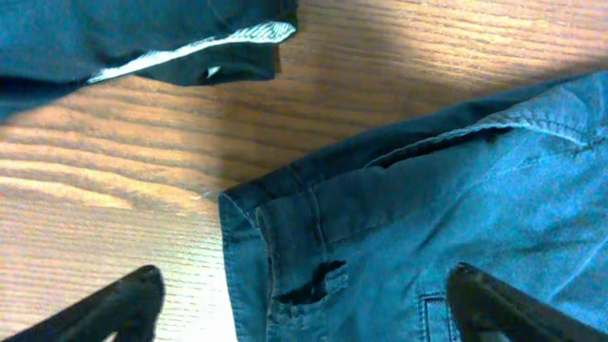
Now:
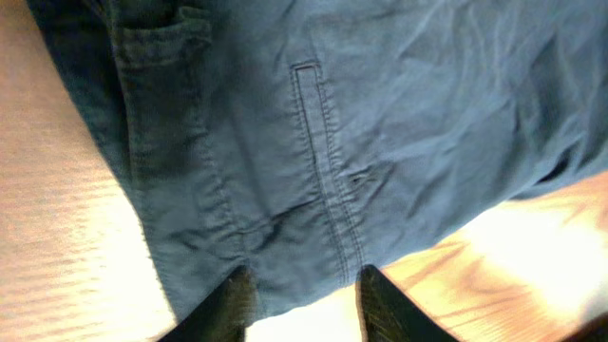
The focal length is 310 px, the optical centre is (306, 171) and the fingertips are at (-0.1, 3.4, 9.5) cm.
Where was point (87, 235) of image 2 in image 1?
out of view
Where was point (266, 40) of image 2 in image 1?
[399, 270]
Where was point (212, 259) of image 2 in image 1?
out of view
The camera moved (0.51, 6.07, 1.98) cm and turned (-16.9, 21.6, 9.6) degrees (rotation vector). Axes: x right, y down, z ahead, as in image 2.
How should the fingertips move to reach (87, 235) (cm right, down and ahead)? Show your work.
Same point in image 1: out of view, so can't triangulate
Estimated depth ≈ 15.6 cm
Right of the camera ≈ -11.2 cm
Down from the camera ≈ 3.2 cm
From the fingertips = (right, down, depth) − fingertips = (-11.2, 3.2, 15.6) − (-0.1, 3.4, 9.5) = (-11.1, -0.2, 6.1) cm
Between the fingers? no
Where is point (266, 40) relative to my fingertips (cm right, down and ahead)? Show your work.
Same point in image 1: (399, 270)
Lens distortion: small
Corrected for the turn = (399, 270) rotated by (16.9, -21.6, -9.6) degrees = (284, 167)
Disparity in y = 167 − 40 = 127 px
Pixels from centre = 167 − 171 = -4 px
Depth = (focal length × move down − pixels from centre × move ahead) / disparity = (310 × 6.07 − (-4) × 1.98) / 127 = (1881.7 − (-7.92)) / 127 = 1889.62 / 127 = 14.9 cm
Right of the camera = (x − centre x) × depth / focal length = (266 − 306) × 14.9 / 310 = -1.9 cm
Down from the camera = (y − centre y) × depth / focal length = (40 − 171) × 14.9 / 310 = -6.3 cm
From the fingertips = (right, down, depth) − fingertips = (-1.9, -6.3, 14.9) − (-0.1, 3.4, 9.5) = (-1.8, -9.7, 5.4) cm
Between the fingers? no
